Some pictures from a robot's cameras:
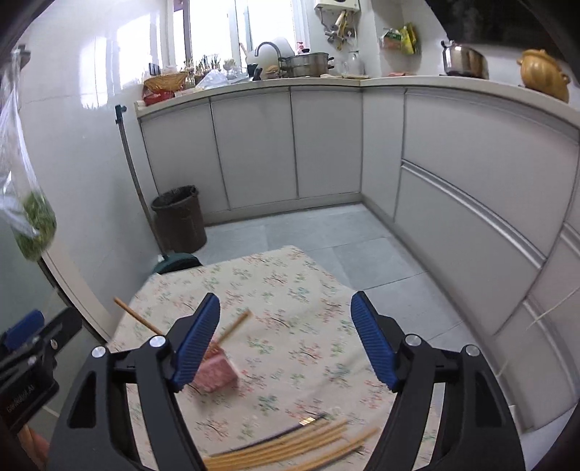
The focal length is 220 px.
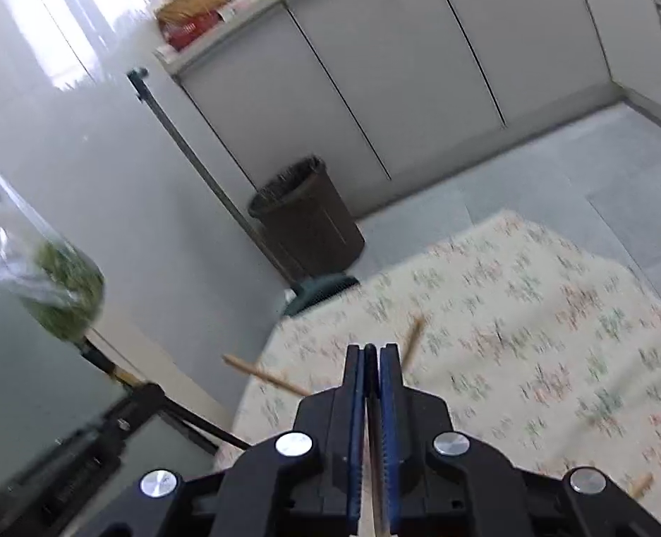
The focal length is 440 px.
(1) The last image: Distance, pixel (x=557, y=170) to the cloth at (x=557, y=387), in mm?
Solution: About 873 millimeters
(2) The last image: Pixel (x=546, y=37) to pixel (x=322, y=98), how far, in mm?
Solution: About 700 millimeters
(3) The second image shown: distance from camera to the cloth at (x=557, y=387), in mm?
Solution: About 394 millimeters
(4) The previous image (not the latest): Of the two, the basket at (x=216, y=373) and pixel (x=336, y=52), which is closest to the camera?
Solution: The basket at (x=216, y=373)
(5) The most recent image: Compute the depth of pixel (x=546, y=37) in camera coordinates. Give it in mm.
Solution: About 1025 millimeters
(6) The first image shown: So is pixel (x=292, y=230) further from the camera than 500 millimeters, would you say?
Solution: Yes
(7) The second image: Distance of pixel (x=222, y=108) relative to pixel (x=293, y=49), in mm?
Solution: About 286 millimeters
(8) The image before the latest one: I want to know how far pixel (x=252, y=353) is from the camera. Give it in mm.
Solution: About 374 millimeters
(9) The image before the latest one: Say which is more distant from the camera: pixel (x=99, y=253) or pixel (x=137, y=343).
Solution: Pixel (x=99, y=253)
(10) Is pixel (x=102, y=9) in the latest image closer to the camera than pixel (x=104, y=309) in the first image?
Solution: No
